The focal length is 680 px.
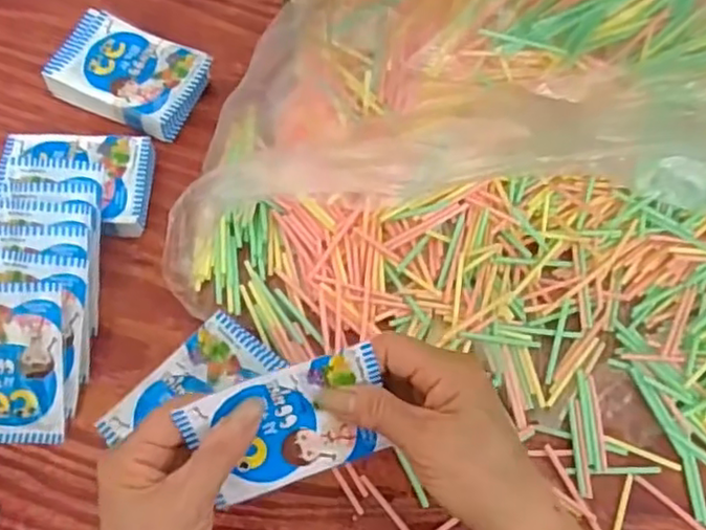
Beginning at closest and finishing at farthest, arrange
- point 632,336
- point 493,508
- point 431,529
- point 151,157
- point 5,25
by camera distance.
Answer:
point 493,508 < point 431,529 < point 632,336 < point 151,157 < point 5,25

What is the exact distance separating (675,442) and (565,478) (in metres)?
0.076

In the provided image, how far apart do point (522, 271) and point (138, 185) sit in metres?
0.279

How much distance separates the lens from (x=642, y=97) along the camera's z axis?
0.402 meters

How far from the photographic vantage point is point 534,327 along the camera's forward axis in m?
0.466

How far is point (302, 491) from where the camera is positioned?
42.3 cm

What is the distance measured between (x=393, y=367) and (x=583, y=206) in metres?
0.220

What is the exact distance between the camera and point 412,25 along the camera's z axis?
0.477 m

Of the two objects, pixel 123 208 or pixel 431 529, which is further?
pixel 123 208

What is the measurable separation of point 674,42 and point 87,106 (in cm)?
43.4

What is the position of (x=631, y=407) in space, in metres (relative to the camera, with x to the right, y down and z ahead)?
(0.183, 0.094, 0.442)

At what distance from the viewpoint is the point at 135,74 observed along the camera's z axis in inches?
20.86

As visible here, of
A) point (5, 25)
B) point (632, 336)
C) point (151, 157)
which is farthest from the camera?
point (5, 25)

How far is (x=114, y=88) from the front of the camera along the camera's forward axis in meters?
0.520

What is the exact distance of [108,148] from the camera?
1.634ft

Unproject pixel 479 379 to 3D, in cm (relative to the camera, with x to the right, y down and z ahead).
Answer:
(6.1, 5.6, 32.5)

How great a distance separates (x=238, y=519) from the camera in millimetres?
416

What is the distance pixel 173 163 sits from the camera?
531 mm

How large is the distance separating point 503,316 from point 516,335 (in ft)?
0.052

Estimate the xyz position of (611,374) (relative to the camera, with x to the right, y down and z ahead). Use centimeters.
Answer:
(17.3, 7.4, 45.0)

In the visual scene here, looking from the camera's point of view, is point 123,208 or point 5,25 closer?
point 123,208

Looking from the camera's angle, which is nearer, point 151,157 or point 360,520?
point 360,520

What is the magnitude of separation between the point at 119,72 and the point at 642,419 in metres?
0.452
